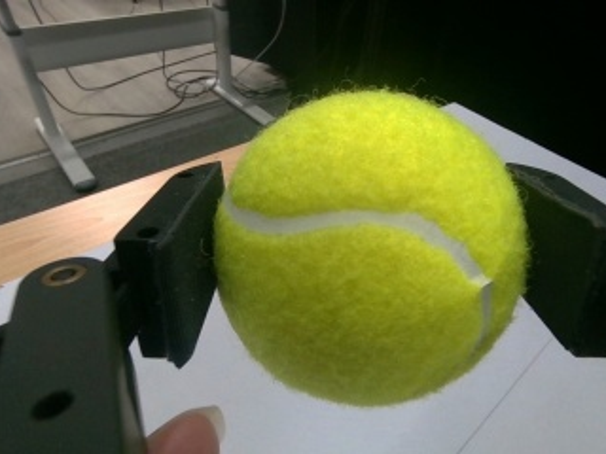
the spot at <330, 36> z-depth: 5.6 ft
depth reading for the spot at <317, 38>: 5.8 ft
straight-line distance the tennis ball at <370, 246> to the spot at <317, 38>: 6.1 ft
